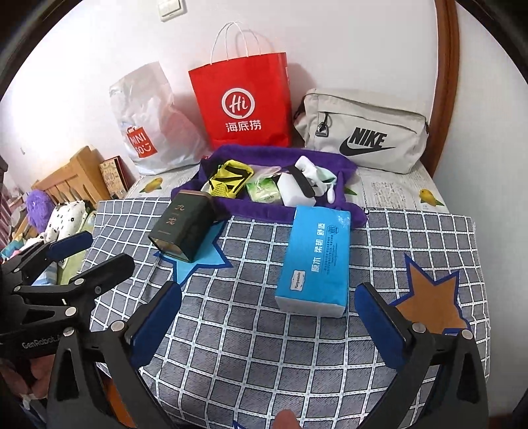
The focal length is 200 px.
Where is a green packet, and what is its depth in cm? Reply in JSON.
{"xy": [263, 191], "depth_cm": 39.4}
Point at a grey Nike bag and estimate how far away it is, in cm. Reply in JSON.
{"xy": [380, 131], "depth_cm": 39.4}
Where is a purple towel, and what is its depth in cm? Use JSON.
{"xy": [257, 155], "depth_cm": 51.3}
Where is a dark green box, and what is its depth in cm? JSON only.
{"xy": [178, 233], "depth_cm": 31.0}
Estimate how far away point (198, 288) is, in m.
0.30
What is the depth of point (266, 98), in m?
0.41
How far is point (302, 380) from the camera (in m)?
0.20
